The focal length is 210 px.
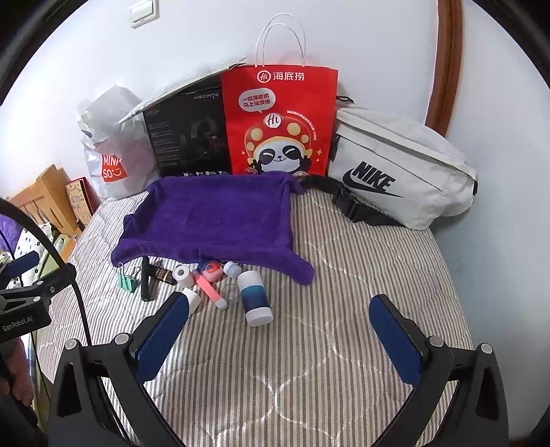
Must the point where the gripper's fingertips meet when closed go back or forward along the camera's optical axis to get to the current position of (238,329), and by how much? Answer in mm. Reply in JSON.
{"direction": "forward", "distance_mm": 144}

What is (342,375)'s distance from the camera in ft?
0.73

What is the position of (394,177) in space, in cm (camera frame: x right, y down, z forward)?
(22.5, -10.9, 36.1)

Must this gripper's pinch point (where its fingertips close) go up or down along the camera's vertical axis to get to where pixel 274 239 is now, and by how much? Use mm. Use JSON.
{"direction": "up", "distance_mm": 25}

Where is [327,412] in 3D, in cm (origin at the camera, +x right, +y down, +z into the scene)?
(6.0, 22.5, 19.0)

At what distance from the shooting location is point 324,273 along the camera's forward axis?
33.3 centimetres

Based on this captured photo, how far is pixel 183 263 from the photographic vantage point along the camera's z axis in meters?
0.35

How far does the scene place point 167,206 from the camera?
444 mm

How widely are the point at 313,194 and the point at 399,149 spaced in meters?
0.22

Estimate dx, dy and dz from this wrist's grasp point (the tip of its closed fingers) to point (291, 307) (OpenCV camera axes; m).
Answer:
(0.017, 0.072, 0.167)

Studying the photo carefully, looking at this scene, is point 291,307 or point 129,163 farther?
point 129,163

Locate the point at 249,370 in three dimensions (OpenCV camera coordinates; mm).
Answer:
(-39, 179, 232)

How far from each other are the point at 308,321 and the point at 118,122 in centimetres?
57.0

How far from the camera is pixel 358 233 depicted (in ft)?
1.29

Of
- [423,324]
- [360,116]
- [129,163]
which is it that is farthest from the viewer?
[129,163]

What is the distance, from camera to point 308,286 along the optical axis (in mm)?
318

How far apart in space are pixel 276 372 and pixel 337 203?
1.129 feet

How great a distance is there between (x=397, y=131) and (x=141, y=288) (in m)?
0.54

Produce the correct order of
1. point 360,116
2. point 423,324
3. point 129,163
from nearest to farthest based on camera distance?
point 423,324 < point 360,116 < point 129,163

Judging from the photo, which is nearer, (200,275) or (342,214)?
(200,275)

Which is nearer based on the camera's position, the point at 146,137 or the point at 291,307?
the point at 291,307

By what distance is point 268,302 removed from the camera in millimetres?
302

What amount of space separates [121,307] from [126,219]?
7.37 inches

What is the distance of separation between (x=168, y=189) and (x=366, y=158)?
46.1 cm

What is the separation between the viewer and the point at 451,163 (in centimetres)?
26.7

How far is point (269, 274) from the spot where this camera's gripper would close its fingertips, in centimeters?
20.7

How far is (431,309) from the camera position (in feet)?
0.91
